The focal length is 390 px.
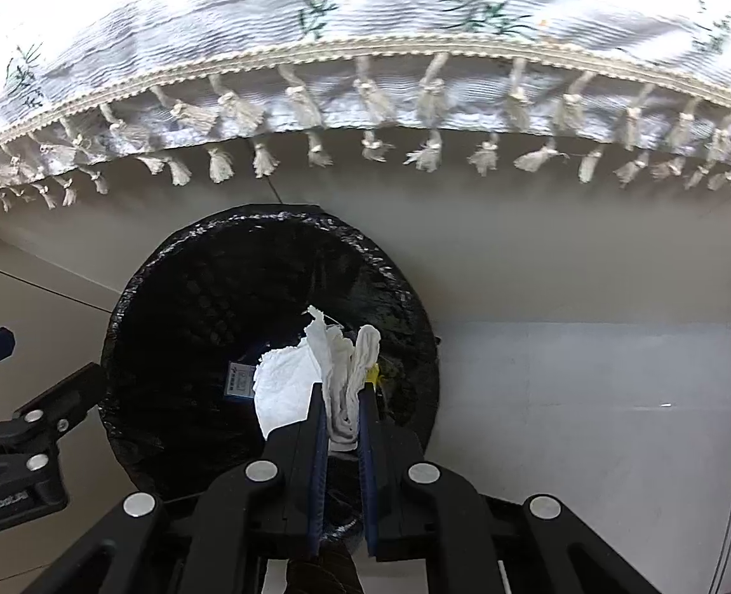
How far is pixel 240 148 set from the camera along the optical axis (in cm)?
20.4

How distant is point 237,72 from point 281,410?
136 millimetres

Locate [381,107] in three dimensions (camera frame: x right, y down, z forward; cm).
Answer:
(0.7, -8.0, 15.3)

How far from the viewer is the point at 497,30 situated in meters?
0.11

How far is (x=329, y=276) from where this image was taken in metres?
0.38

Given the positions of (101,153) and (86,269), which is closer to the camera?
(101,153)

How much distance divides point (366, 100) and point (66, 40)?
0.444 feet

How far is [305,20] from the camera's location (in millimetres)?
113

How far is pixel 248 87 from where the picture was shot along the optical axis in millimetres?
144

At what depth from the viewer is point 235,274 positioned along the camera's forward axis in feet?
1.21

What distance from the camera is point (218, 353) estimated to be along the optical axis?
0.43 metres

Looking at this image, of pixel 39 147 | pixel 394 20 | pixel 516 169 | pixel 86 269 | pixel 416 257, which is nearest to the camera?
pixel 394 20

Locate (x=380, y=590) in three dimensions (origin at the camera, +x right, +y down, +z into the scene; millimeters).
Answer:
(51, 780, 829)

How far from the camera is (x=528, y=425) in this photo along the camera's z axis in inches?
33.03

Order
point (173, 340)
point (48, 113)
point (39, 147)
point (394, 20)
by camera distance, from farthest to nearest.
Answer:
point (173, 340) > point (39, 147) > point (48, 113) > point (394, 20)

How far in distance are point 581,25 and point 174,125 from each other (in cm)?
18.6

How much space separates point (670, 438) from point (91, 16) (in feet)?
4.18

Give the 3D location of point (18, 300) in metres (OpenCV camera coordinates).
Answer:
(-0.500, 0.003, 0.401)

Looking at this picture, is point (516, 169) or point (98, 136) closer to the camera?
point (98, 136)

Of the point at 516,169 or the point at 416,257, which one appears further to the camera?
the point at 416,257

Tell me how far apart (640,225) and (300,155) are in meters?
0.31

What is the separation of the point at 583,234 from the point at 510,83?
244 millimetres

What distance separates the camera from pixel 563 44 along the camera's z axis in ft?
0.35
